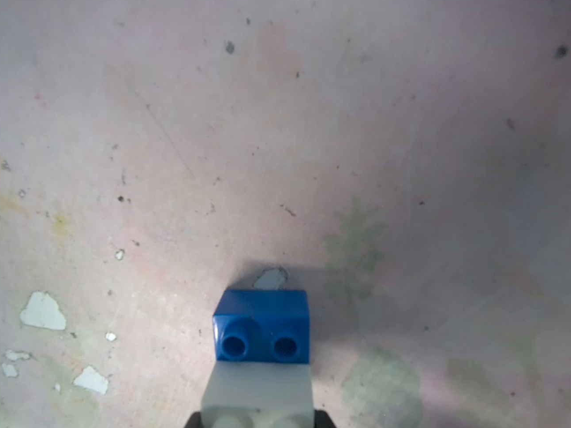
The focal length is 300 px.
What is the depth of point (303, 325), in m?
0.095
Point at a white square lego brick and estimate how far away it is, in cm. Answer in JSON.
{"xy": [258, 410], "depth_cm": 8.1}
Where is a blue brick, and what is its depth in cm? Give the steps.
Pixel: (261, 320)
Edges: (213, 327), (309, 327)
Size in pixels = 309 - 213 = 96 px
Physical size ≈ 3.1 cm
Depth = focal length × physical size / size in pixels = 300 × 3.1 / 96 = 9.7 cm
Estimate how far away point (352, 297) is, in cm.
11.4
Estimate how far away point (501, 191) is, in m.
0.098
